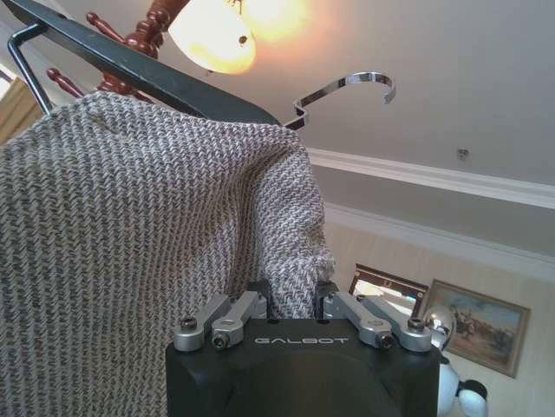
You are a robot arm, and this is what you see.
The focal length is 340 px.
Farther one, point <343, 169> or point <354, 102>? point <343, 169>
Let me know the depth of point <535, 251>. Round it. ~3.1 m
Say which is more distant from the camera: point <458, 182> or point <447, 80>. point <458, 182>
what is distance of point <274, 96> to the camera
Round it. ~2.8 m
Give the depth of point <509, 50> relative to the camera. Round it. ~1.6 m
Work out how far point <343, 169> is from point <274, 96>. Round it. ~0.9 m
